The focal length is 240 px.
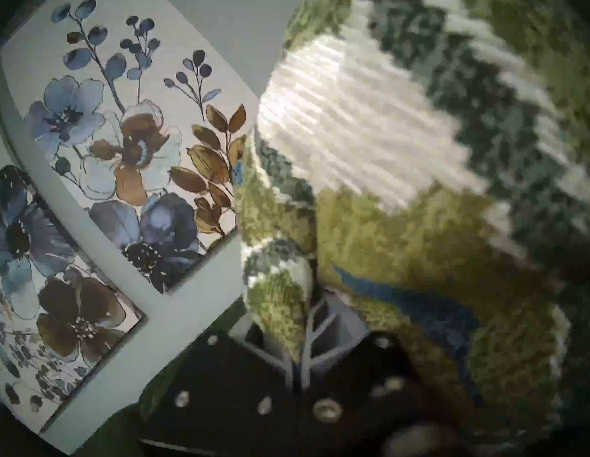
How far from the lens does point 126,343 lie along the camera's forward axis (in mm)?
658

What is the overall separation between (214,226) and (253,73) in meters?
0.532

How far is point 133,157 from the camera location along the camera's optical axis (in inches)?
25.79

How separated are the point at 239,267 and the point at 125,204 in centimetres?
38.4

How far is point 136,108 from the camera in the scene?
2.142 ft

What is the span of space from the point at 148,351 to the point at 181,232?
0.383m

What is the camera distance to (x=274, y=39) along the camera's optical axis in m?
0.789

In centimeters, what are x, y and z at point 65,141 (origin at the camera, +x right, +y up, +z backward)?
(-68.9, 25.8, -59.5)

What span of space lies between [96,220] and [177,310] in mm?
355

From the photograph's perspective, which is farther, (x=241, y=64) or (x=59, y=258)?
(x=241, y=64)

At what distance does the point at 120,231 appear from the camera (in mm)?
648

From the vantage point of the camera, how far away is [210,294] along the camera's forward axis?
735 millimetres

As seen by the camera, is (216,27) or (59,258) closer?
(59,258)

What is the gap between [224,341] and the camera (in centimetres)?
7.6

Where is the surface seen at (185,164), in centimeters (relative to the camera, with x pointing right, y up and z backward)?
(-32.4, 19.0, -69.7)

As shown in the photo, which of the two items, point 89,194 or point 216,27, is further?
point 216,27

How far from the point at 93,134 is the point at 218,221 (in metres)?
0.461

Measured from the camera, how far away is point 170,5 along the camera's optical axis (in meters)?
0.676

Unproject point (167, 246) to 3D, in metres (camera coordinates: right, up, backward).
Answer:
(-0.370, -0.052, -0.684)

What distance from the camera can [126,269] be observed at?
0.662 metres

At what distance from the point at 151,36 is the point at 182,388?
997mm
